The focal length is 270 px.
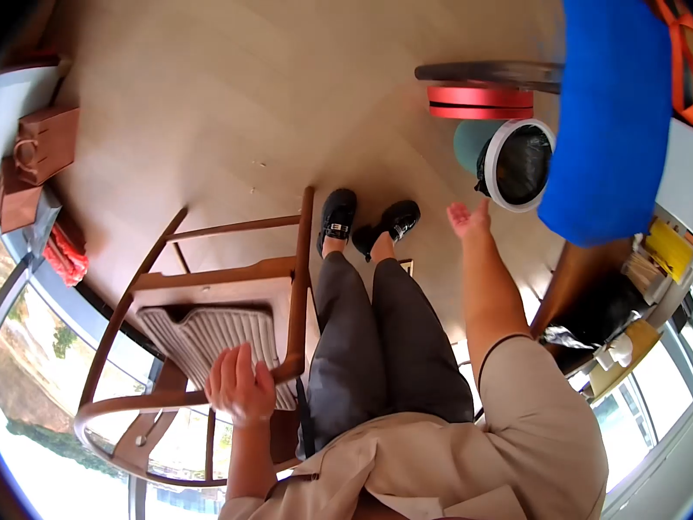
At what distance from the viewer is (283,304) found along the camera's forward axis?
0.568 m

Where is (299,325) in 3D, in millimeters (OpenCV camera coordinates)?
(-78, 108, 428)

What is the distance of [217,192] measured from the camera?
2.795 feet

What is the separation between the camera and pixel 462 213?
600 millimetres

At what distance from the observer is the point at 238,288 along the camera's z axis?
1.719ft

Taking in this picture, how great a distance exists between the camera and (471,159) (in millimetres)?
859

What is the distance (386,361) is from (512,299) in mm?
359

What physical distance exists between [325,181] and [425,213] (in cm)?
46.1

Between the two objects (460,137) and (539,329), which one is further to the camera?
(460,137)

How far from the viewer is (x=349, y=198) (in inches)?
35.69

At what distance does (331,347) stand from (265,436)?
24.9 centimetres

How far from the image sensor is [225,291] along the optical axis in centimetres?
51.8

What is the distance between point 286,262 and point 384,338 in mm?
307

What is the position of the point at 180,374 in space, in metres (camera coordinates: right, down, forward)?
(-0.527, 0.357, 0.665)

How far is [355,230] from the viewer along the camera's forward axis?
3.519 feet

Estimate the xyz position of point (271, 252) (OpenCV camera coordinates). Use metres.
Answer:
(-0.305, -0.031, 1.062)

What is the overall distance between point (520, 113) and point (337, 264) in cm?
69.3

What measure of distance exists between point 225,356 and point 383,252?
69.1cm

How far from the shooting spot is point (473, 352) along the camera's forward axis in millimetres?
306
